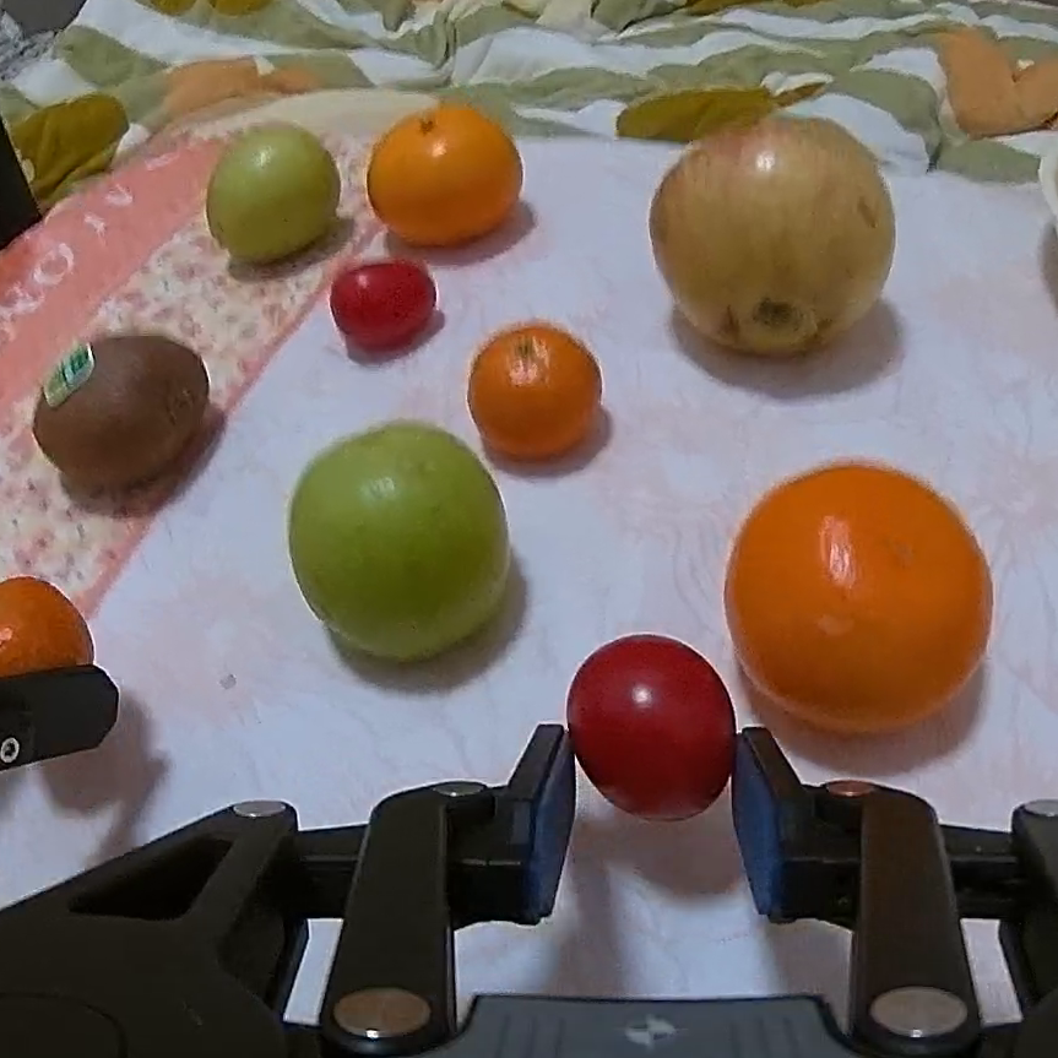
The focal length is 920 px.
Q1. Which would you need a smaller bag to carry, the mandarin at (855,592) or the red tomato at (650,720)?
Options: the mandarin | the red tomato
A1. the red tomato

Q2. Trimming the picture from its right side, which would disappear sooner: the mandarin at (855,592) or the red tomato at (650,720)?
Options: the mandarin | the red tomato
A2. the mandarin

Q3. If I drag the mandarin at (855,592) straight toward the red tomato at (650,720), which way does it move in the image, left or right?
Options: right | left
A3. left

